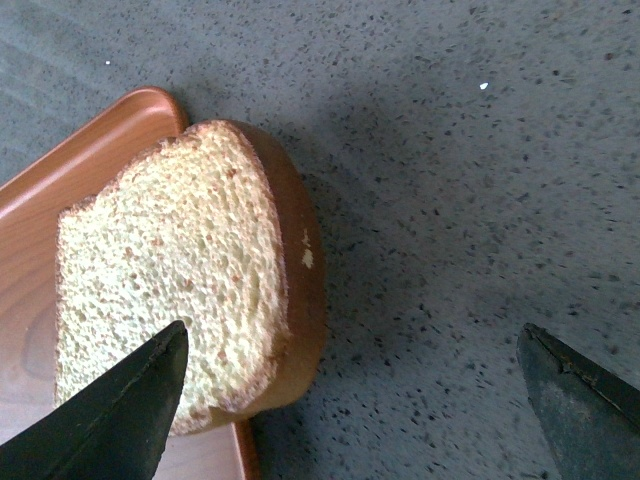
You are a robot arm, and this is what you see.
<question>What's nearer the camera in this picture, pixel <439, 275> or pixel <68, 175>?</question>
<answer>Of pixel <439, 275> and pixel <68, 175>, the camera is closer to pixel <439, 275>.</answer>
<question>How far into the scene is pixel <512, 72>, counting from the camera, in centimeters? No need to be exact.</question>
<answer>In camera coordinates, pixel <512, 72> has a depth of 14 centimeters.</answer>
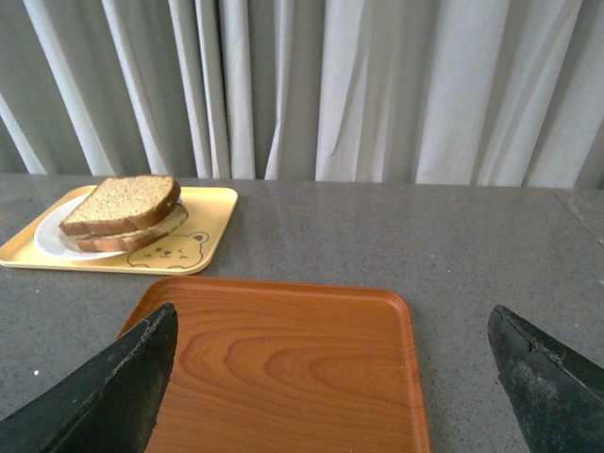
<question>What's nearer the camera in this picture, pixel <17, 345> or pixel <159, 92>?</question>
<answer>Of pixel <17, 345> and pixel <159, 92>, the camera is closer to pixel <17, 345>.</answer>
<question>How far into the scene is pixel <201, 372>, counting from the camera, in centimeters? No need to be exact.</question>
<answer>In camera coordinates, pixel <201, 372> has a depth of 36 centimeters.</answer>
